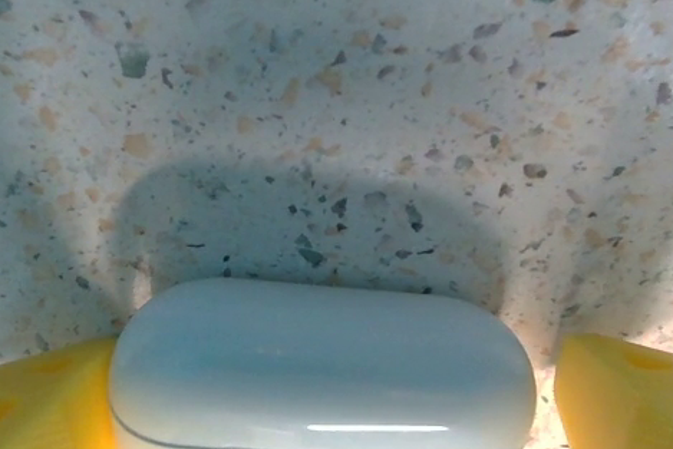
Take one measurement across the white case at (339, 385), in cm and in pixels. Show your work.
True size: about 5.6 cm
Opposite edges: (109, 385), (533, 385)
Size in the image = 533 - 109 = 424 px
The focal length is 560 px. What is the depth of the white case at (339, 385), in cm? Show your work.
Distance from the camera = focal length * true size / size in the image = 560 * 5.6 / 424 = 7.4 cm
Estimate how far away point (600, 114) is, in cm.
7.4
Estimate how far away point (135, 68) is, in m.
0.070
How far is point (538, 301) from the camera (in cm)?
8.9
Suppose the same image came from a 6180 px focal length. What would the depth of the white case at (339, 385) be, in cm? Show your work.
Distance from the camera = focal length * true size / size in the image = 6180 * 5.6 / 424 = 81.6 cm
